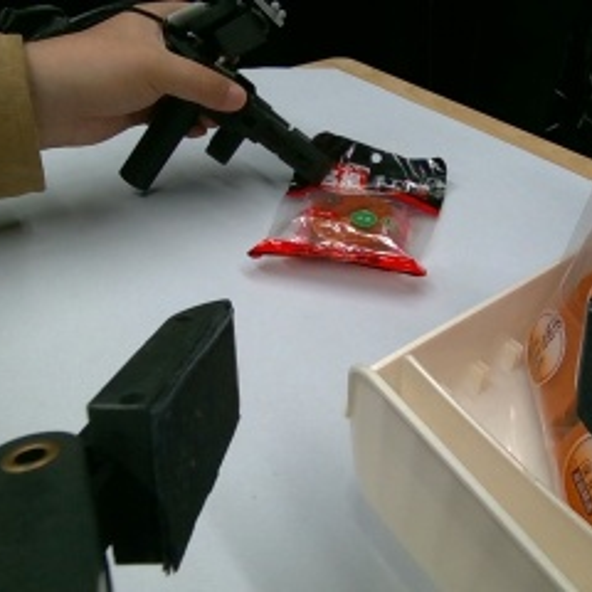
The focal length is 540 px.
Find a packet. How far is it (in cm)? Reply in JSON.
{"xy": [358, 218], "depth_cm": 35.3}
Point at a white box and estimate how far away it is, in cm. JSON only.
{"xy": [489, 534], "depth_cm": 13.7}
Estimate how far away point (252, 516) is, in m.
0.220
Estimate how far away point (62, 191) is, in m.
0.409
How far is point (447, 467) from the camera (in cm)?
14.1
